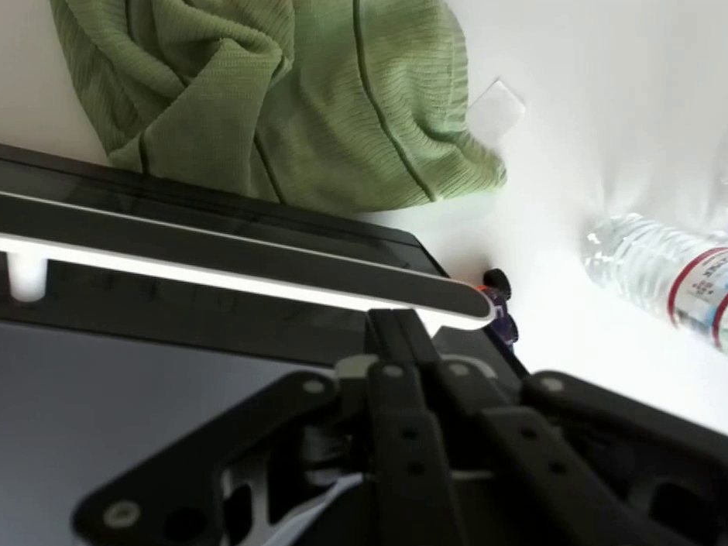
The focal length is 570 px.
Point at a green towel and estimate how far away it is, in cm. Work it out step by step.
Pixel: (286, 101)
Edges: (84, 106), (466, 106)
Size in pixels = 466 − 84 = 382 px
Actual size ≈ 24.6 cm
Depth = focal length × actual size ÷ size in pixels = 570 × 24.6 ÷ 382 = 36.7 cm
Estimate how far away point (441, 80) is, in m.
0.363
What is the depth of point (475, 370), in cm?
12.8
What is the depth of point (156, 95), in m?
0.345
